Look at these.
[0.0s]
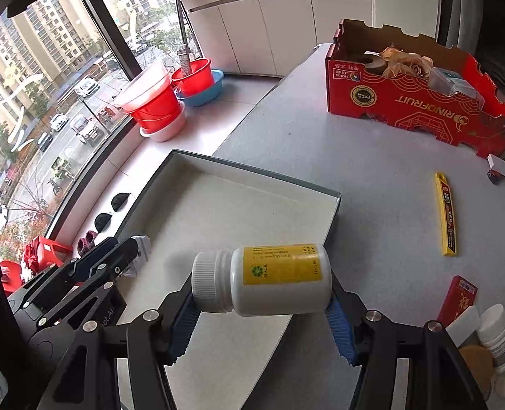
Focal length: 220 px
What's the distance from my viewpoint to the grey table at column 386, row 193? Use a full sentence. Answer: Measured from the camera, the grey table at column 386, row 193 is 20.3 cm away.
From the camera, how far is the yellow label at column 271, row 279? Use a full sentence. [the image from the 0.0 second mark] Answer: In camera coordinates, the yellow label at column 271, row 279 has a depth of 8.7 cm.
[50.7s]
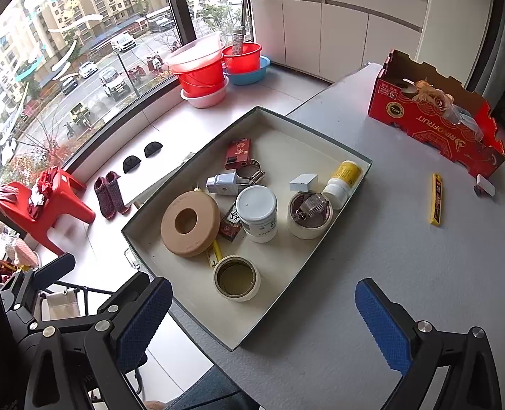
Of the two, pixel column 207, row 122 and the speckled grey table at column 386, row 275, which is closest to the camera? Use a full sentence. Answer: Checking pixel column 207, row 122 against the speckled grey table at column 386, row 275, the one with less depth is the speckled grey table at column 386, row 275.
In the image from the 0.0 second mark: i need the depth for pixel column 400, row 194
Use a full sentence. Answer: The distance from the camera to pixel column 400, row 194 comes out to 19.7 cm.
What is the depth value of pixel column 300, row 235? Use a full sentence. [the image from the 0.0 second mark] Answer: Pixel column 300, row 235 appears at a camera distance of 20.1 cm.
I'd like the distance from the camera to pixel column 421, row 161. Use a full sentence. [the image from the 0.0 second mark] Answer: Along the camera's viewing axis, pixel column 421, row 161 is 20.9 cm out.
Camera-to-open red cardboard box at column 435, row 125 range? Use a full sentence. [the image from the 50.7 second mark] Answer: Measured from the camera, the open red cardboard box at column 435, row 125 is 26.6 cm away.
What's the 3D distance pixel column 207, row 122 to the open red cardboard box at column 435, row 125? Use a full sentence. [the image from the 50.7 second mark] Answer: Measured point to point, pixel column 207, row 122 and the open red cardboard box at column 435, row 125 are 118.5 cm apart.
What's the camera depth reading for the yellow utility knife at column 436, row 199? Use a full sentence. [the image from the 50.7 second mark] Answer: The yellow utility knife at column 436, row 199 lies at roughly 24.7 cm from the camera.
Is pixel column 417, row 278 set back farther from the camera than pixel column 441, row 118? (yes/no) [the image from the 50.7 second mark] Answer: No
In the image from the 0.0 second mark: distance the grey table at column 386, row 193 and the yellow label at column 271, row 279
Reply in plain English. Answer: Straight-line distance, the grey table at column 386, row 193 to the yellow label at column 271, row 279: 18.2 cm.
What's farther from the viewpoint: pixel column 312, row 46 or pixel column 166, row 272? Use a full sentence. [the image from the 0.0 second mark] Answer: Of pixel column 312, row 46 and pixel column 166, row 272, the one farther from the camera is pixel column 312, row 46.
